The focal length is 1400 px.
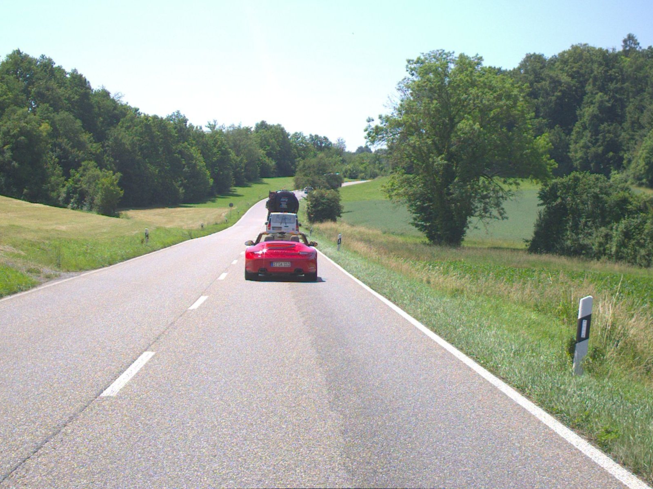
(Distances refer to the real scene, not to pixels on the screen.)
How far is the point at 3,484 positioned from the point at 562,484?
3.27 meters

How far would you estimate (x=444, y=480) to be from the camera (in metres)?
8.47

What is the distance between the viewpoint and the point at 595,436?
1022cm

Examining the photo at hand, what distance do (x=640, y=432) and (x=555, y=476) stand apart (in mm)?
1492

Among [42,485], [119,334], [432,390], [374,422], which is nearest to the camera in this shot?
[42,485]

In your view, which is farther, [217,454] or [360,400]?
[360,400]

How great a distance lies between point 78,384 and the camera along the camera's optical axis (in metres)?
13.0

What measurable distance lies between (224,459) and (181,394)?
3.44 metres

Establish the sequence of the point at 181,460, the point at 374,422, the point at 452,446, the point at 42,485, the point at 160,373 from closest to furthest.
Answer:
1. the point at 42,485
2. the point at 181,460
3. the point at 452,446
4. the point at 374,422
5. the point at 160,373

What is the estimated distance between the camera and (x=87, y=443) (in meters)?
9.72

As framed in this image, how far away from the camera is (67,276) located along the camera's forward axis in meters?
34.5

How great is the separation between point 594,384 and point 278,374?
10.7ft

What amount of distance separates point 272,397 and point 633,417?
10.7 feet

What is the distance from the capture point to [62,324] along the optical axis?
64.9 ft

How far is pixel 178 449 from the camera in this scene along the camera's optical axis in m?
9.33

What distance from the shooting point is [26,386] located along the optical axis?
42.0ft

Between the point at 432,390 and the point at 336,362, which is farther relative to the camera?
the point at 336,362

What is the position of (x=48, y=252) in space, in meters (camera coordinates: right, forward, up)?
(-7.85, 39.54, -0.24)

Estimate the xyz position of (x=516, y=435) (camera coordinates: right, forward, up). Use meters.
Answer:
(1.39, 10.23, -1.39)

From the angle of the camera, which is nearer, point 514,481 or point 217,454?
point 514,481

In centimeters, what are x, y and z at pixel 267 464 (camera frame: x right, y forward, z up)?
(-37, 876, -137)

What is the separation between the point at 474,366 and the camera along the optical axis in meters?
14.9

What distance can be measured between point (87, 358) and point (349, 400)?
14.5 ft
